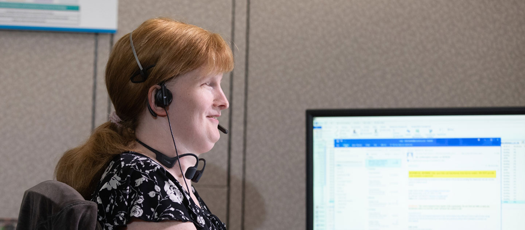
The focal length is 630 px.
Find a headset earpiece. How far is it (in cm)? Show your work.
Pixel: (161, 99)
Opposite edges: (151, 115), (167, 88)
Span in the image = √((167 - 151)² + (115 - 88)²) = 31 px
Real span ≈ 5.2 cm
Depth = focal length × real span / span in the image = 630 × 5.2 / 31 = 105.7 cm
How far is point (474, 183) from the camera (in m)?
1.243
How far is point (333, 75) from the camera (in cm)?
154.5
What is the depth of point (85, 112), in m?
1.557
